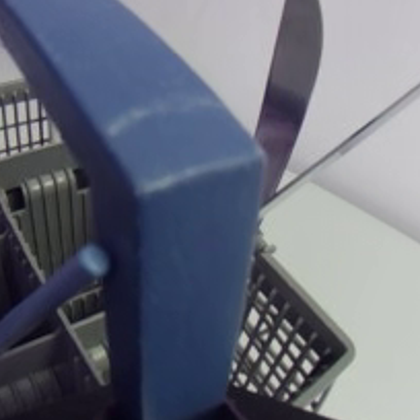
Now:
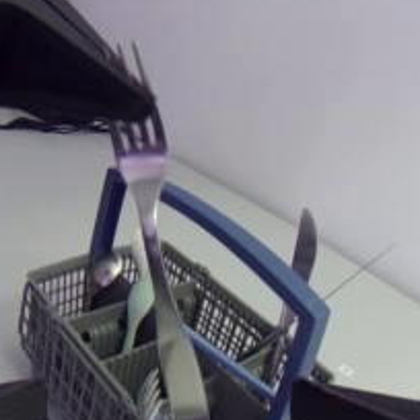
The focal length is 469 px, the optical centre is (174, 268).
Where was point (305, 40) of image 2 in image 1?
out of view
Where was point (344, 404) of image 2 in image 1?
on the gripper
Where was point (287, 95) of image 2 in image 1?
out of view
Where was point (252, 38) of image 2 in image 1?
out of view
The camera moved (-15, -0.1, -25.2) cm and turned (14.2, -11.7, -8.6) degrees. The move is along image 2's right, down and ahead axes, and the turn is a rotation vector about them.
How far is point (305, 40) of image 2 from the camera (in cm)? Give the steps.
Same point in image 1: out of view, so can't triangulate
Depth ≈ 72.5 cm
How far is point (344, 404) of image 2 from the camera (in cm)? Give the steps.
Same point in image 1: it moves with the camera, so can't triangulate
Depth ≈ 8.0 cm
